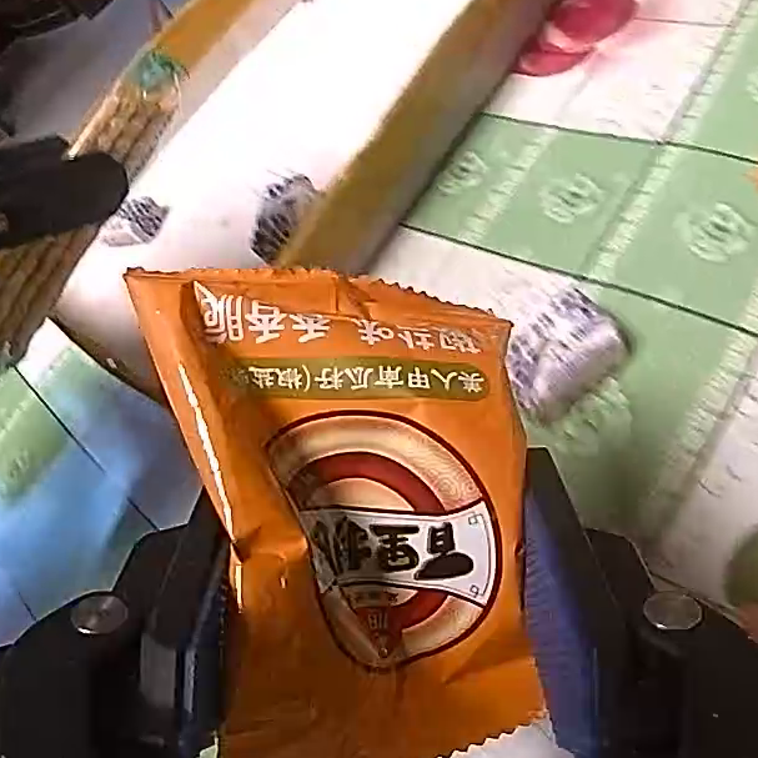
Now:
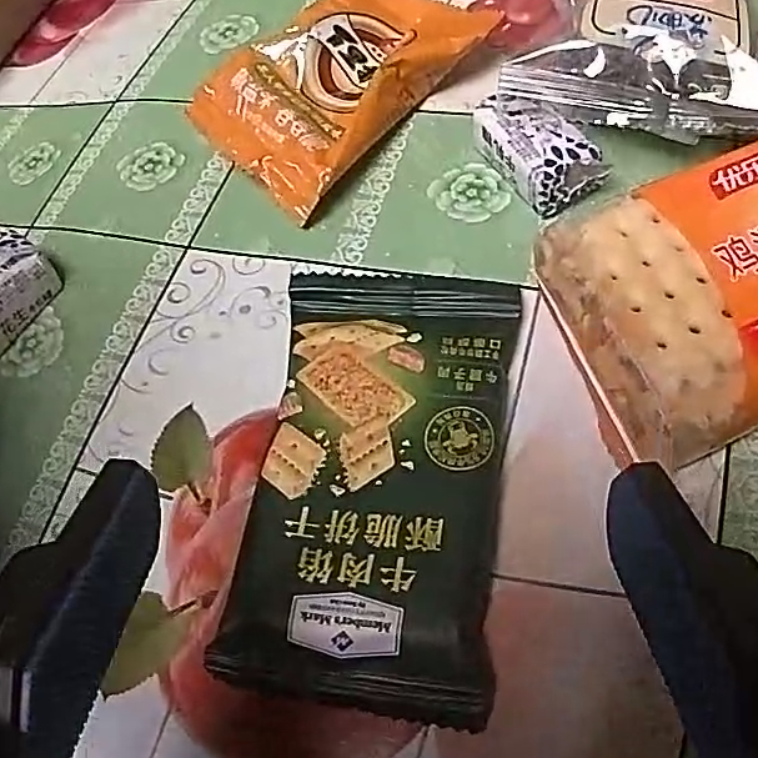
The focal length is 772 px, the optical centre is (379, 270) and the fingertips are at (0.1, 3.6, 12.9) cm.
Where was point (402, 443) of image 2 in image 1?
out of view
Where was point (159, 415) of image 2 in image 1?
[734, 524]
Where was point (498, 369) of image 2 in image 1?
out of view
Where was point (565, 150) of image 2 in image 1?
out of view
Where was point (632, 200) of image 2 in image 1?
out of view
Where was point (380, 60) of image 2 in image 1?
out of view
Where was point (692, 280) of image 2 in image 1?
out of view
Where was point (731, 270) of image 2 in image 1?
out of view
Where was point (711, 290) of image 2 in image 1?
out of view
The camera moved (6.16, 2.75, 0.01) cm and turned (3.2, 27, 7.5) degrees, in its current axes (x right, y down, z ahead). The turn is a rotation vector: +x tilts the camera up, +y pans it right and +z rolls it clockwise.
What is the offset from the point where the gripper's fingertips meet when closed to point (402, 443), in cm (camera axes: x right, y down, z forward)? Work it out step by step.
Match in image 1: out of view, so can't triangulate
Depth ≈ 14.8 cm
Right of the camera = (x - centre x) × depth / focal length = (402 - 379) × 14.8 / 772 = 0.4 cm
Down from the camera = (y - centre y) × depth / focal length = (443 - 270) × 14.8 / 772 = 3.3 cm
From the fingertips = (right, down, depth) - fingertips = (0.4, 3.3, 14.8) - (0.1, 3.6, 12.9) = (0.3, -0.3, 1.9) cm
Between the fingers? no
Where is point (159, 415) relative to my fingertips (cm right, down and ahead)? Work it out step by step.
Match in image 1: (734, 524)
Lens distortion: too large to triangulate
Depth ≈ 17.3 cm
Right of the camera ≈ -5.1 cm
Down from the camera ≈ 3.4 cm
From the fingertips = (right, down, depth) - fingertips = (-5.1, 3.4, 17.3) - (0.1, 3.6, 12.9) = (-5.2, -0.2, 4.4) cm
Between the fingers? no
